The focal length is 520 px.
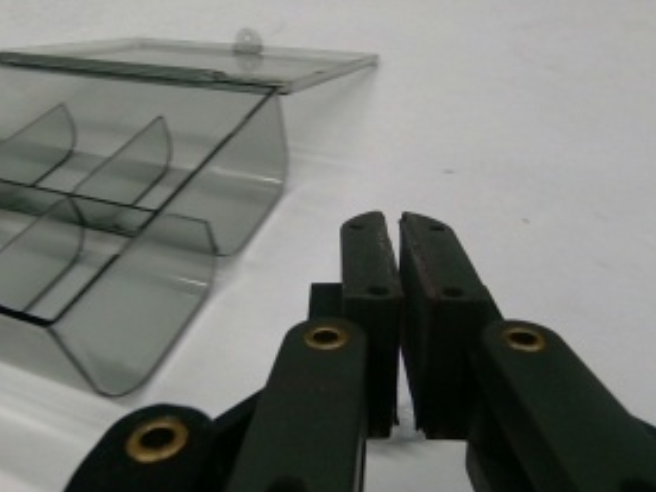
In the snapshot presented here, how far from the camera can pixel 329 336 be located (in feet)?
0.24

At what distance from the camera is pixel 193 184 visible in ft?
0.54

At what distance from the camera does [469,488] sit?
0.13m

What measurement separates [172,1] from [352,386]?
457 millimetres

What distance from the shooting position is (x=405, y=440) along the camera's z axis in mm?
137

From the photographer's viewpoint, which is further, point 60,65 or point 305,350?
point 60,65

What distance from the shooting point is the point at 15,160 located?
0.26 m

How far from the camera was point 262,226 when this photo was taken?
0.681 feet

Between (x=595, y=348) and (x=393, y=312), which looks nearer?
(x=393, y=312)

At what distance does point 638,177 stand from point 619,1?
0.696 feet

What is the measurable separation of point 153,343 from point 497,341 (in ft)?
0.42

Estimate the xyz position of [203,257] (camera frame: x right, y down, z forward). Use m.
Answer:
(-0.044, 0.004, 0.184)

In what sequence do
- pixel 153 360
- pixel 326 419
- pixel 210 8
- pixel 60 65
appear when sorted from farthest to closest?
pixel 210 8, pixel 60 65, pixel 153 360, pixel 326 419

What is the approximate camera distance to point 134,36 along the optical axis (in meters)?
0.38

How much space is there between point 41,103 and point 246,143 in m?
0.13

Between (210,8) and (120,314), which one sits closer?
(120,314)

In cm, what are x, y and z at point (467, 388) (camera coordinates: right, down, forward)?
(2.1, 2.1, 7.6)

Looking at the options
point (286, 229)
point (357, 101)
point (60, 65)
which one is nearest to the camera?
point (286, 229)

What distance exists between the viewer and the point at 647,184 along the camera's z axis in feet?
0.67

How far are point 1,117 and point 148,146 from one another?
0.330 ft

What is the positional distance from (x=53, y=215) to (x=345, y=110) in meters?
0.14

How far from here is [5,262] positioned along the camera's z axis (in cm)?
20.7

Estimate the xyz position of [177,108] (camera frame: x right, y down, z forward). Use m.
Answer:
(-0.066, -0.060, 0.227)
